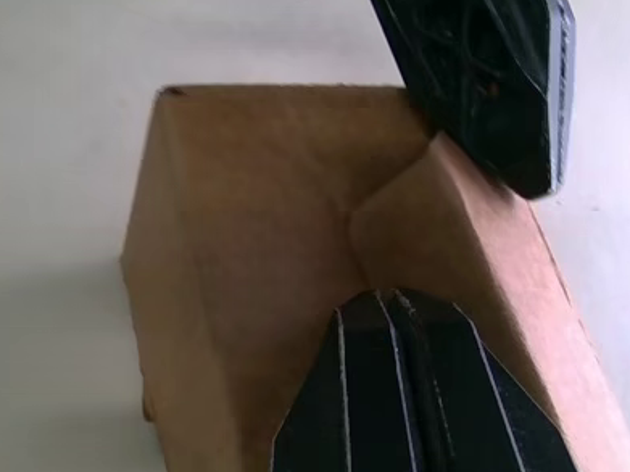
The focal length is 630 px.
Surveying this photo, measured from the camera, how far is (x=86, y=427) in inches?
4.91

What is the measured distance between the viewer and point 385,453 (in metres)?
0.060

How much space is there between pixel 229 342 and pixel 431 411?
3.6 centimetres

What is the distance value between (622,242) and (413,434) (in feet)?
0.548

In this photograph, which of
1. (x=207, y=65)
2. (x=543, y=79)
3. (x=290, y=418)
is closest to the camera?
(x=290, y=418)

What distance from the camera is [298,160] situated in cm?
10.9

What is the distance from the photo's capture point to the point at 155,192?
111 mm

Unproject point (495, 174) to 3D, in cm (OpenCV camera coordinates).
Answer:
(3.2, -1.1, 11.2)

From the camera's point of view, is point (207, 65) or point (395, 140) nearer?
point (395, 140)

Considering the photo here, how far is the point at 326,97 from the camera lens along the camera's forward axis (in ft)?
0.379

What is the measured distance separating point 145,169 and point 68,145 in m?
0.050

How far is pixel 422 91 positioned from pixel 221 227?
45 mm

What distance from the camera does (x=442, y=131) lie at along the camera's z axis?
0.114 metres

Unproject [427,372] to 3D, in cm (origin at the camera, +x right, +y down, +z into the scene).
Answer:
(1.3, 1.6, 7.3)

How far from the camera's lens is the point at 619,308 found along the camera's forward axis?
7.43 inches

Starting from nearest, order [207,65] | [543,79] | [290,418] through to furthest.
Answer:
[290,418] → [543,79] → [207,65]

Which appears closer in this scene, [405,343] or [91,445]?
[405,343]

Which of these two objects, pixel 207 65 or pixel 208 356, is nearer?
pixel 208 356

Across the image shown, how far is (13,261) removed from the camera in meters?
0.137

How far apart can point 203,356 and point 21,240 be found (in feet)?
0.226

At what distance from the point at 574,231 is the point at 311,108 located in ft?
0.396

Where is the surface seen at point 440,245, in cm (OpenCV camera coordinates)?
(2.0, 0.2, 10.0)

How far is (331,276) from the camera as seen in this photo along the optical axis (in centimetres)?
10.3
